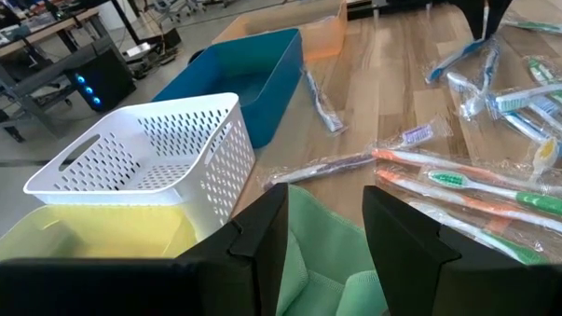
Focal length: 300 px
Q: Is it true that the part of the white basket near column 168, row 157 is anywhere but the right half of the image?
A: Yes.
Q: Is the left half of the image free of the part of the white basket near column 168, row 157?
A: No.
